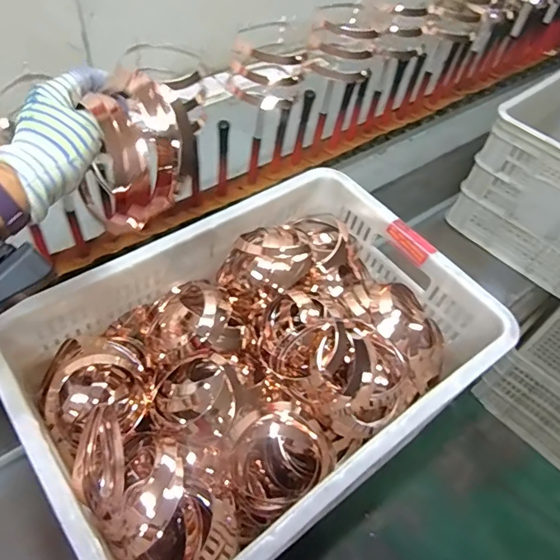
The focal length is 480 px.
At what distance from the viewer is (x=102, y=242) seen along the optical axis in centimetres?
73.3

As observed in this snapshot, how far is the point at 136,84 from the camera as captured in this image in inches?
14.73

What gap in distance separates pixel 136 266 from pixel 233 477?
0.271 m

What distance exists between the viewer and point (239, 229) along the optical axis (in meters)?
0.679

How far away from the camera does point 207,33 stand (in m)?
1.043

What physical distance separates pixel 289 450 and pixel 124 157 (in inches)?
14.95

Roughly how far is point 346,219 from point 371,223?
0.043 meters

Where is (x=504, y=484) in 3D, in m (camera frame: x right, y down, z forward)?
(0.741, 0.681, 1.655)

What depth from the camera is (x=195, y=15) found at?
1.003m

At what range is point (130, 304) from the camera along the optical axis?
625 mm

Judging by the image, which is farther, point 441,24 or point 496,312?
point 441,24

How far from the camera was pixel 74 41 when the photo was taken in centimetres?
93.0

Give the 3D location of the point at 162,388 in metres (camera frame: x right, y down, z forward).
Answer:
(-0.139, 0.127, 0.558)

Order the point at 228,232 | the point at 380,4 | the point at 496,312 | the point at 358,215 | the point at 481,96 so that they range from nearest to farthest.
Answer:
the point at 496,312 → the point at 228,232 → the point at 358,215 → the point at 380,4 → the point at 481,96

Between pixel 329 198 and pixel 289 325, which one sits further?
pixel 329 198

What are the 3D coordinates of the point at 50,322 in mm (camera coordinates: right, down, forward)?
(-266, 48, 542)

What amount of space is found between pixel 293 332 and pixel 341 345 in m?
0.078

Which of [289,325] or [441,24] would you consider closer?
[289,325]

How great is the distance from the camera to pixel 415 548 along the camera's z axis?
126.3 cm

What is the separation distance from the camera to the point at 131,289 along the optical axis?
0.606 meters

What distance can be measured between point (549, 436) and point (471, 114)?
1.008 meters

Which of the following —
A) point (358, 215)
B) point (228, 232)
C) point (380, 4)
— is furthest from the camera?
point (380, 4)

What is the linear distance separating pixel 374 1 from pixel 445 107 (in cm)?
37.6
